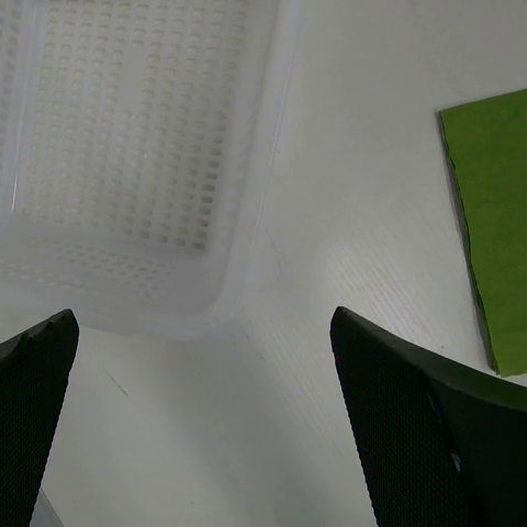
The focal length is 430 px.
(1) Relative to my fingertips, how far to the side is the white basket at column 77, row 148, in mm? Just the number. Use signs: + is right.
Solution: -105
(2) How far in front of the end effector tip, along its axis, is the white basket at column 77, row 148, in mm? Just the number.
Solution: 225
